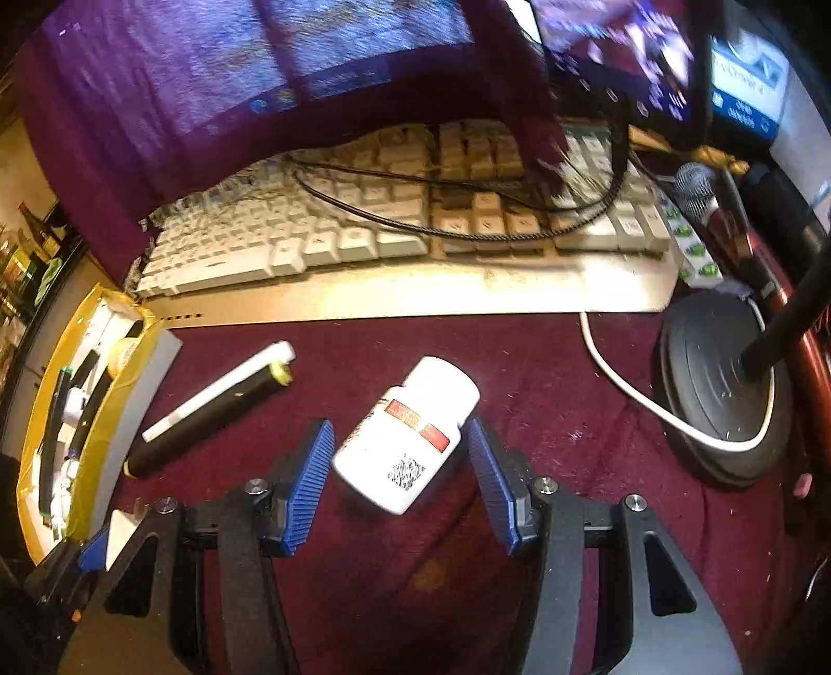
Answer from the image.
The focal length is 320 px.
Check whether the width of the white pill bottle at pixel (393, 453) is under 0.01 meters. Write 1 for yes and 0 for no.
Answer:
0
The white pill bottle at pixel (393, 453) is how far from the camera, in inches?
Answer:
4.1 inches.
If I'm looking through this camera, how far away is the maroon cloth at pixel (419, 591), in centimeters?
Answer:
9.7 centimeters.
